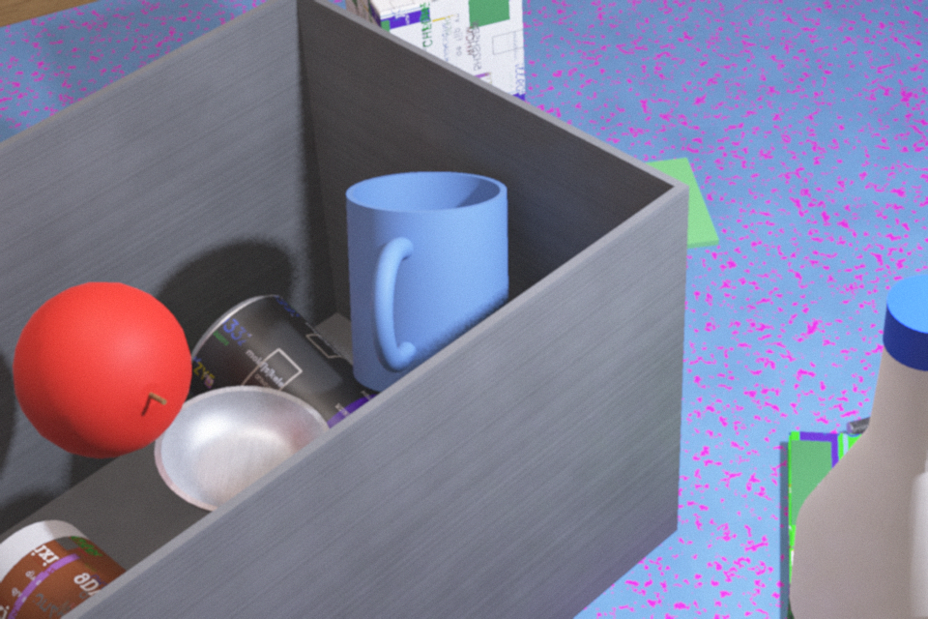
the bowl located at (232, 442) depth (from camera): 870 millimetres
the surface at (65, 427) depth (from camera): 806 millimetres
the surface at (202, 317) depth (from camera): 1008 millimetres
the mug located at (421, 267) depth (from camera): 844 millimetres
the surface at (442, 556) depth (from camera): 797 millimetres
